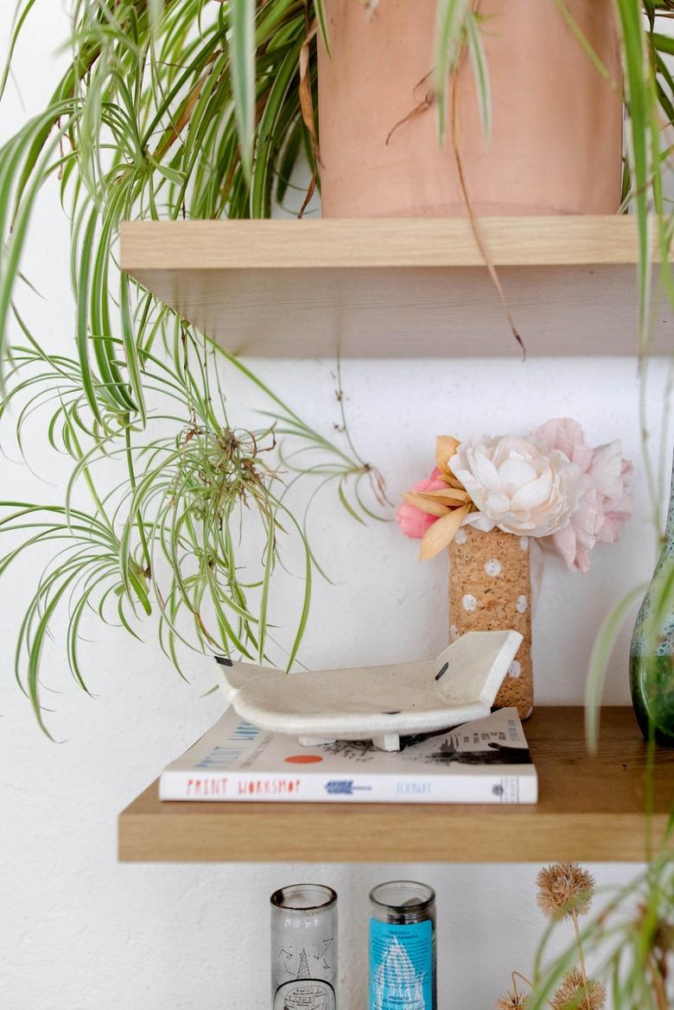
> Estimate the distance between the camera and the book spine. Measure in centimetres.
90.7 centimeters
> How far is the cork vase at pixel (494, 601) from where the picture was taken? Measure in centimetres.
108.7 centimeters
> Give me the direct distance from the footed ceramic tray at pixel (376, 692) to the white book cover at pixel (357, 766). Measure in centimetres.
12.8 centimeters
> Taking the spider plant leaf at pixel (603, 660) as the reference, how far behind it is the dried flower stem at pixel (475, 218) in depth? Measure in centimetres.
11.6 centimeters
